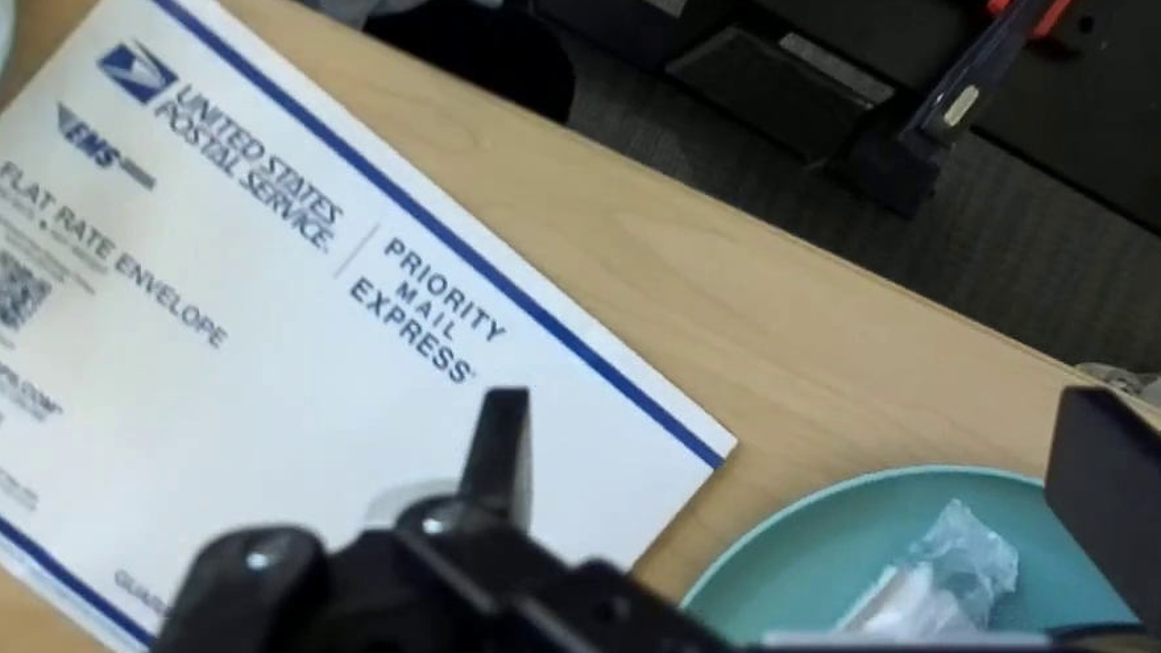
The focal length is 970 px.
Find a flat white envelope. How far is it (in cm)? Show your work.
Pixel: (282, 350)
Opposite edges: (79, 625), (443, 191)
Span in the image = sqrt((443 - 79)**2 + (625 - 191)**2) = 566 px
True span ~ 23.4 cm
Depth = focal length * true span / span in the image = 970 * 23.4 / 566 = 40.1 cm
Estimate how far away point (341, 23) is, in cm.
40.9
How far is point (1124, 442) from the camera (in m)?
0.139
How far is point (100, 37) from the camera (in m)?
0.386
